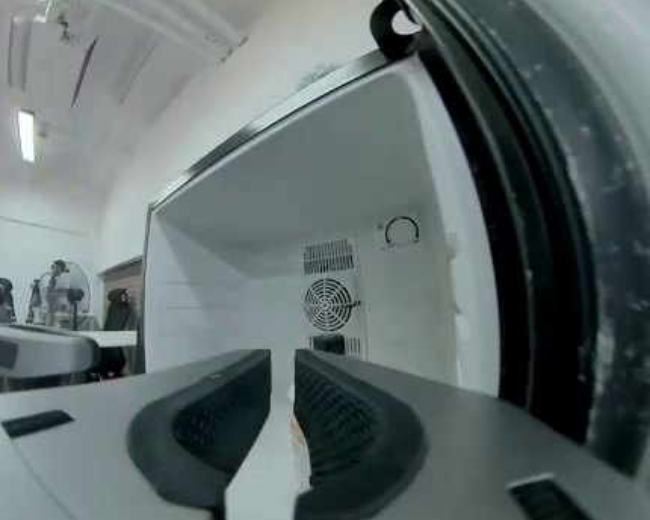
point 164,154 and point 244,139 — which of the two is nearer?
point 244,139

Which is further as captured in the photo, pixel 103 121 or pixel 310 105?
pixel 103 121

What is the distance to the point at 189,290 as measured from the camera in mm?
331

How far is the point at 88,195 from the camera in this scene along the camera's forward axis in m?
2.751

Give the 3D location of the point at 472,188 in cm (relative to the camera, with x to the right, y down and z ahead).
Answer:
(7.0, -3.2, 9.7)

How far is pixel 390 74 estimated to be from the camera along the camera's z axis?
121 millimetres

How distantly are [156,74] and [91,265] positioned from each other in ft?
11.245

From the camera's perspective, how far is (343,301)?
1.153 feet

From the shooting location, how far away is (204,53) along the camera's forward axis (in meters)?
1.166

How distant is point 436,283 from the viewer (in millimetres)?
294

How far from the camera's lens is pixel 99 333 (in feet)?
3.982

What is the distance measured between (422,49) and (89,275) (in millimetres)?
4873

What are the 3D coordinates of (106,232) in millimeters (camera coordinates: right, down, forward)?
(-3369, -371, 2573)

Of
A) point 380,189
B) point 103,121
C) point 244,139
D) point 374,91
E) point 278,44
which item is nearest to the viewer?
point 374,91

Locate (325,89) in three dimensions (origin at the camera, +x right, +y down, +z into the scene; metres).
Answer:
(0.004, -0.125, 0.143)

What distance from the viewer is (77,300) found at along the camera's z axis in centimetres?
178.9

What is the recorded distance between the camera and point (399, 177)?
0.767ft

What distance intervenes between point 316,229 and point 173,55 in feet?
7.838

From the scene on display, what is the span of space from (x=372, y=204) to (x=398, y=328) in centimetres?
17.2

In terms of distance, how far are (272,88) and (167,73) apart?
165.1cm

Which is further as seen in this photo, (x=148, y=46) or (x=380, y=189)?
(x=148, y=46)

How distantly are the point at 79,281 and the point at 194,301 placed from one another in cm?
441.3

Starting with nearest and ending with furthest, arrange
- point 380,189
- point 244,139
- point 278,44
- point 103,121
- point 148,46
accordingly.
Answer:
point 244,139, point 380,189, point 278,44, point 148,46, point 103,121
